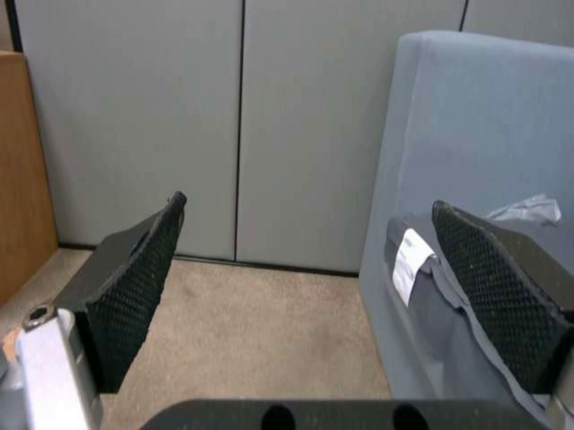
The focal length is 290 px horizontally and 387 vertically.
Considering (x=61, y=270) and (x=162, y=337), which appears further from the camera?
(x=61, y=270)

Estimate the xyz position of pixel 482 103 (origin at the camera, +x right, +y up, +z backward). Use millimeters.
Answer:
(427, 189, -631)

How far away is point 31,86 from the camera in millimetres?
774

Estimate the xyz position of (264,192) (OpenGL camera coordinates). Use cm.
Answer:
(-6.9, 5.7, -88.0)

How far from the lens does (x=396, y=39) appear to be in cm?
75.4

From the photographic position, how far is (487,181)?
2.187 feet

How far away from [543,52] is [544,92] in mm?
61

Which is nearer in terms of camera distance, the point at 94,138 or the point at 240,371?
the point at 240,371

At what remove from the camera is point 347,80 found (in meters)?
0.784

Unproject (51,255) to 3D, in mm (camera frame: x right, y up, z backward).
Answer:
(-724, -86, -887)

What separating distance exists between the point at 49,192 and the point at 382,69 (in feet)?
3.287

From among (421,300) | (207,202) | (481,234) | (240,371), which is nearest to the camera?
(481,234)

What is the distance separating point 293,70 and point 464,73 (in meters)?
0.402

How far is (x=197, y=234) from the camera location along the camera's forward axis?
920 mm

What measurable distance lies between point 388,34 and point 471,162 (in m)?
0.318

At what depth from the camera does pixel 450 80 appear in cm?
62.3

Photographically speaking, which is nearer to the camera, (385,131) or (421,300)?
(421,300)

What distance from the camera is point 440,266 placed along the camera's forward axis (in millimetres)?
446

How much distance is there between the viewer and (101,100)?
0.792 meters

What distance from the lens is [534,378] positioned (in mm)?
75

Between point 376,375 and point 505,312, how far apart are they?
66.7 cm

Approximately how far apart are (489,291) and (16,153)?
1.007m

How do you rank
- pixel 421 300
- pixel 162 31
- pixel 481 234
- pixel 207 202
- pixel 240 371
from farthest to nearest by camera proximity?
pixel 207 202 → pixel 162 31 → pixel 240 371 → pixel 421 300 → pixel 481 234
